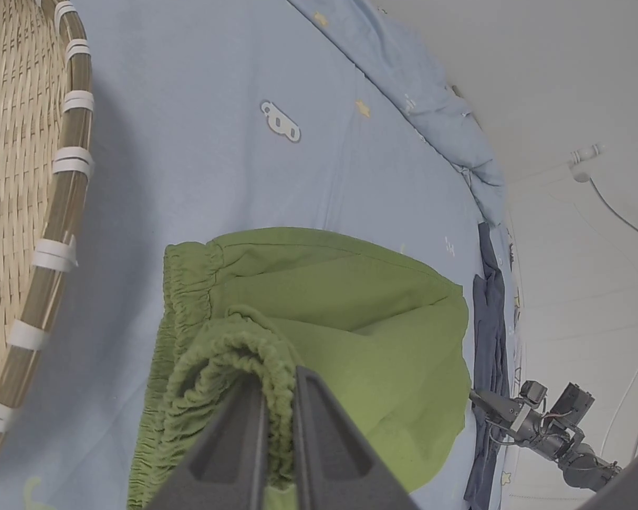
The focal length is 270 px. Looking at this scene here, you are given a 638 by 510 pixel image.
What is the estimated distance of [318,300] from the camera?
0.208m

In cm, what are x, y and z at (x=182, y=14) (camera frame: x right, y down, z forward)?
(-12.5, -23.7, 18.4)

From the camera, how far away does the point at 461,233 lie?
23.33 inches

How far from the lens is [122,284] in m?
0.128

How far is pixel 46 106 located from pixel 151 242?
0.319ft

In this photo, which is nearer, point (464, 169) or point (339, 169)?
point (339, 169)

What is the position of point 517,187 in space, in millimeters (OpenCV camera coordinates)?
(945, -299, 1125)

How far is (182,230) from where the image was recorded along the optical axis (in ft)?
0.527

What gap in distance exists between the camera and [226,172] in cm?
19.3

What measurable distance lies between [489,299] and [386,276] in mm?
492

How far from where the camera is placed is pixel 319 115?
11.73 inches

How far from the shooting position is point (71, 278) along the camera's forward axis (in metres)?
0.109

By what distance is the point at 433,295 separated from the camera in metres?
0.356

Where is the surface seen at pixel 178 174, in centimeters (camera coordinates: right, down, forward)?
(-9.5, -5.4, 16.4)

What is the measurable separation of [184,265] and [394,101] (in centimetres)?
51.2

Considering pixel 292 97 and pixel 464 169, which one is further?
pixel 464 169

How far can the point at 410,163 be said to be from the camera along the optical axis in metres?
0.466

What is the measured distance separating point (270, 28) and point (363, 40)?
0.228 meters

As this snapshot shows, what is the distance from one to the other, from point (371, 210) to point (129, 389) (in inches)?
11.76

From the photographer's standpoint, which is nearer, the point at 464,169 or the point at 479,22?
the point at 464,169

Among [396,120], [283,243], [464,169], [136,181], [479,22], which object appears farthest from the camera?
[479,22]

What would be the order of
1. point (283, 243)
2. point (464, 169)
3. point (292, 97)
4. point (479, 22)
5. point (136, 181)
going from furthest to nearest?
point (479, 22) > point (464, 169) > point (292, 97) > point (283, 243) > point (136, 181)

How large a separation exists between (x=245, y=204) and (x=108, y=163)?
10.2cm
